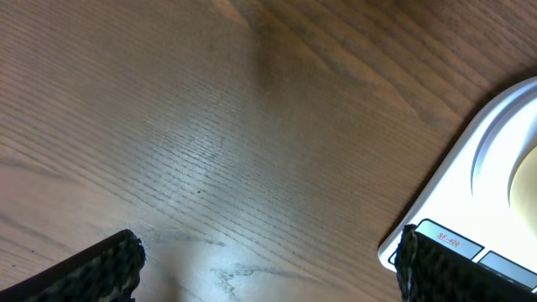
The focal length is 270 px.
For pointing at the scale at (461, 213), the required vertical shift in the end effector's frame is down.
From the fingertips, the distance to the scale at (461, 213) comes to 212mm.
